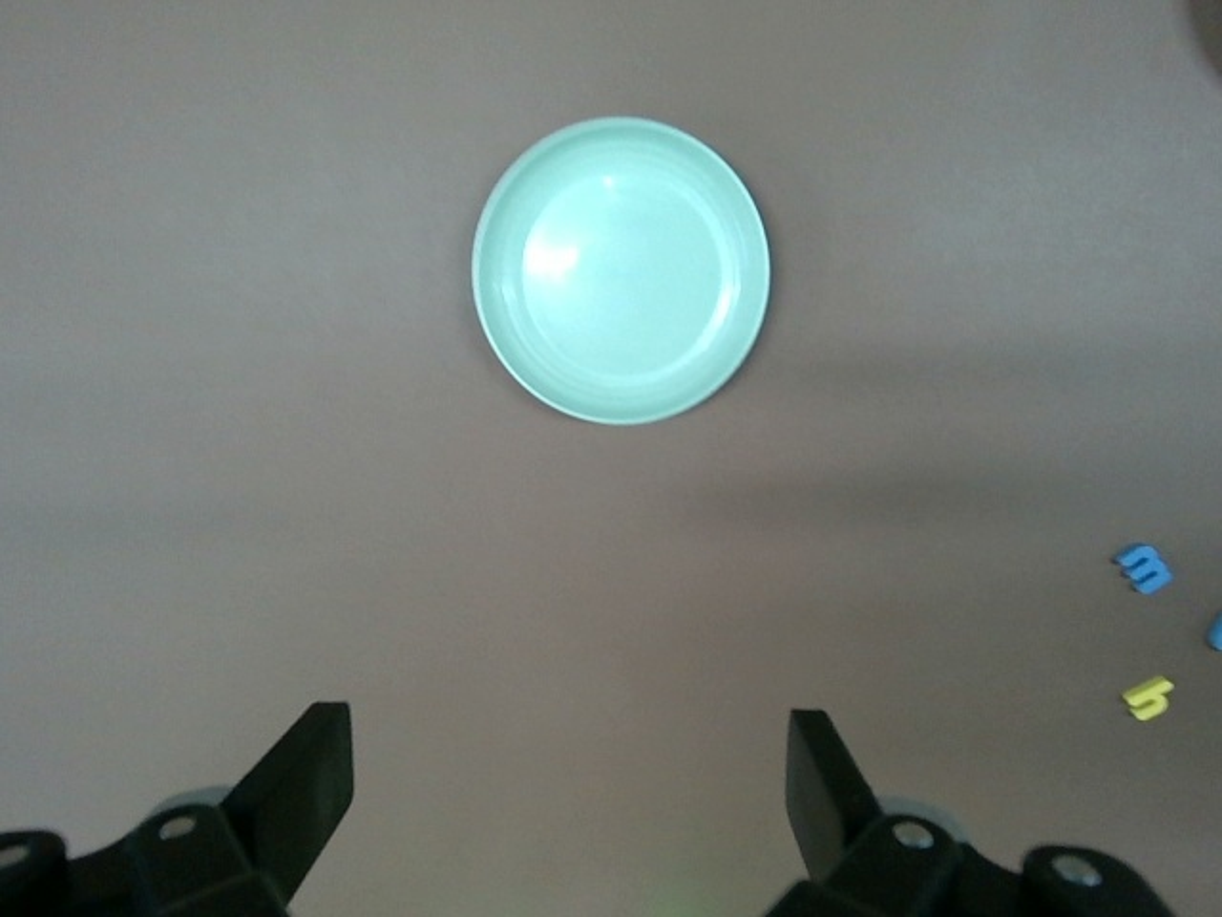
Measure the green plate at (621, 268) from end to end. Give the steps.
Real size ~ 20.2 cm
Edges: (620, 117), (620, 425)
Size in the image = 425 - 117 = 308 px
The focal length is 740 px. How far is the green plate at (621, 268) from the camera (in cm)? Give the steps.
Distance = focal length * real size / size in the image = 740 * 20.2 / 308 = 48.5 cm
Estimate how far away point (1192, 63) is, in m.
0.48
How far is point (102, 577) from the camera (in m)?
0.58
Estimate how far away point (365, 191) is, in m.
0.51
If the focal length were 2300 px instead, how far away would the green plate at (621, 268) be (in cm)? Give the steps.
Distance = focal length * real size / size in the image = 2300 * 20.2 / 308 = 150.8 cm
